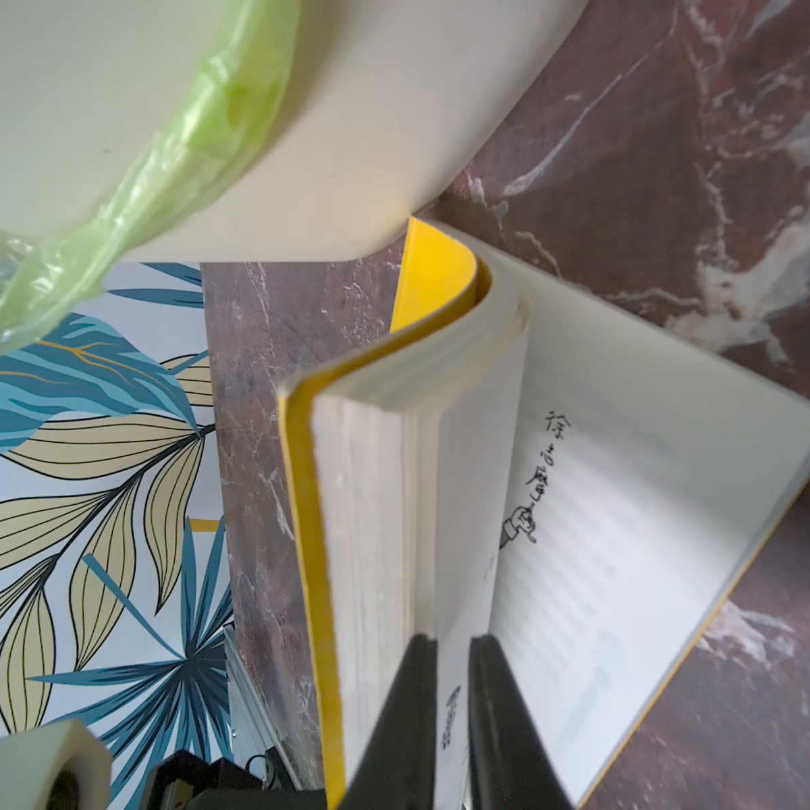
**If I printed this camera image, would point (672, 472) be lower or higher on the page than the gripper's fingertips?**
Higher

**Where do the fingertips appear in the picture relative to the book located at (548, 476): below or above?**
Below

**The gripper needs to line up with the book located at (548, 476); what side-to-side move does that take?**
Right 1.2 inches

